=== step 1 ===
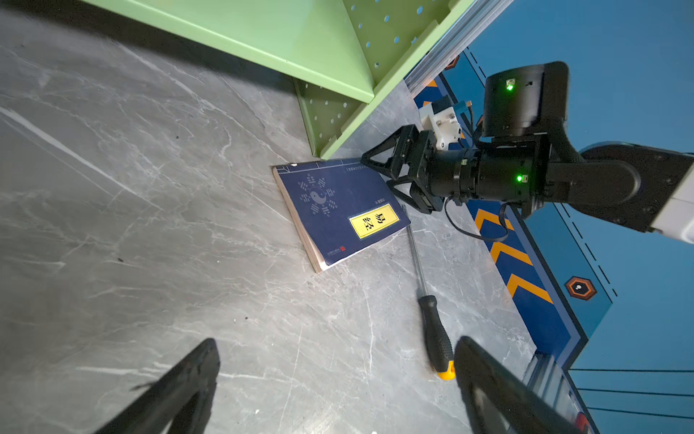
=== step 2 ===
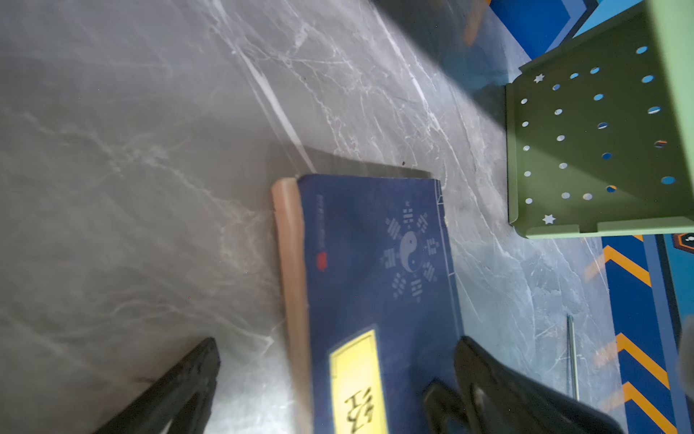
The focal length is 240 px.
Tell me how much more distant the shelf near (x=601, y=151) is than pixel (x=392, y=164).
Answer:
about 51 mm
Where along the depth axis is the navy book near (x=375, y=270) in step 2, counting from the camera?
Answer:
about 130 mm
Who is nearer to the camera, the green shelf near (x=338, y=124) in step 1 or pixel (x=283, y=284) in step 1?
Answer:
pixel (x=283, y=284) in step 1
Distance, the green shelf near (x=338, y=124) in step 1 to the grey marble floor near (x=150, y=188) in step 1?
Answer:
about 220 mm
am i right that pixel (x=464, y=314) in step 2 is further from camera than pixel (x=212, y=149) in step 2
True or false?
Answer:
true
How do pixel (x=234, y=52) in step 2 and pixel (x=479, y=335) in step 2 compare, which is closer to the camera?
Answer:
pixel (x=234, y=52) in step 2
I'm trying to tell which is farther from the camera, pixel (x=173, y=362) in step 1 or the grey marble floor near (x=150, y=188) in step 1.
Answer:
the grey marble floor near (x=150, y=188) in step 1
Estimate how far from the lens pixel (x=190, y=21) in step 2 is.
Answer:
about 110 mm
